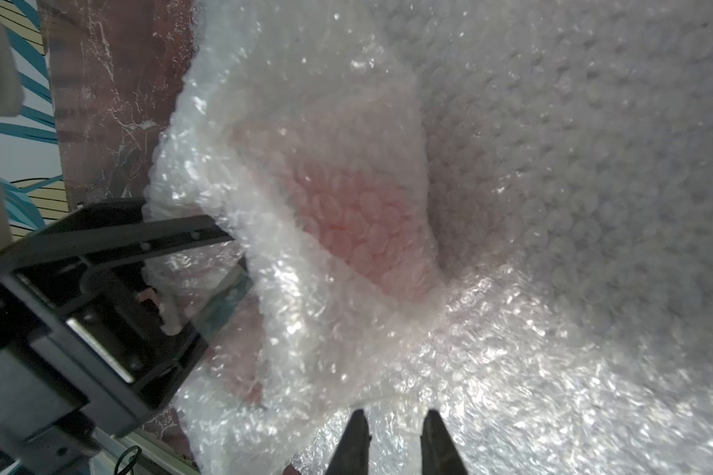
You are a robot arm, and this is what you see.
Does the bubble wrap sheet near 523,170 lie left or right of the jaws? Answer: right
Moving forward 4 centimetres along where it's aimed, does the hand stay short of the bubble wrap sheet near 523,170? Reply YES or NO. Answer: YES
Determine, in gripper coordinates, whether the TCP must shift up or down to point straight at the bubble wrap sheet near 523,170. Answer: up
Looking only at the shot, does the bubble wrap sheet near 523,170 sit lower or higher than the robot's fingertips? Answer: higher
